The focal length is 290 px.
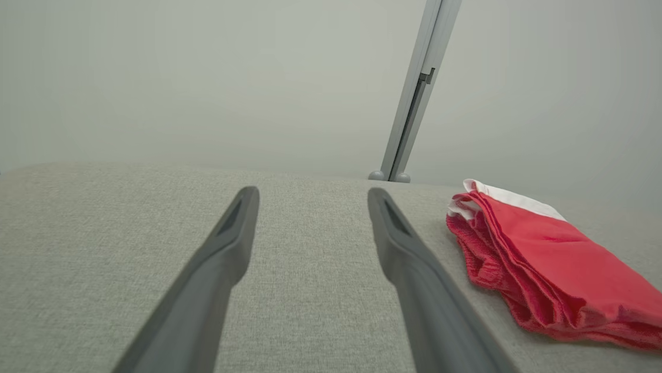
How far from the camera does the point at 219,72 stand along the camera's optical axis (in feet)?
1.938

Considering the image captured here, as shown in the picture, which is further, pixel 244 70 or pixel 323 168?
pixel 323 168

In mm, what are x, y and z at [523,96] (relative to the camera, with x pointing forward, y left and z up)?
(672, -452, 212)

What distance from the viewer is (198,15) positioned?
533mm

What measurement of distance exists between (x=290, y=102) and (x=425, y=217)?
0.415 metres

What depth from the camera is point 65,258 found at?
0.728 ft

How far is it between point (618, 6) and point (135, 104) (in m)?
1.070

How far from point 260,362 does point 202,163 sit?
605mm

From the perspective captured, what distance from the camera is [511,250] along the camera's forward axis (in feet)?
0.797

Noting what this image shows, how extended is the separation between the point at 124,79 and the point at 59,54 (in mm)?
136

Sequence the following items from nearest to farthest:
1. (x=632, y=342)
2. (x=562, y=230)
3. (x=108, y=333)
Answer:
(x=108, y=333), (x=632, y=342), (x=562, y=230)

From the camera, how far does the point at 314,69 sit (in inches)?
23.83

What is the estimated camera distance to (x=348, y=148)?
2.318 feet

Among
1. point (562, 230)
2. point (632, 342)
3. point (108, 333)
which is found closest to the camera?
point (108, 333)

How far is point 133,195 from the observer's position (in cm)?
31.1

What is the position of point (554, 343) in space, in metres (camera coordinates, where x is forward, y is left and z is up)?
(0.221, -0.170, -0.120)

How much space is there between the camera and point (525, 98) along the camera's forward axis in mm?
675

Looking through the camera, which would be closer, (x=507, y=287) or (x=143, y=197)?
(x=507, y=287)

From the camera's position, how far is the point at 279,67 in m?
0.597

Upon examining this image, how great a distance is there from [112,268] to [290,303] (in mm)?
145

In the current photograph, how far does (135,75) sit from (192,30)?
6.43 inches

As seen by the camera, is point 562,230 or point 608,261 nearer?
point 608,261

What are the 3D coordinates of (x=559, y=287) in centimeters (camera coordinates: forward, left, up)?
(20.6, -16.2, -7.2)
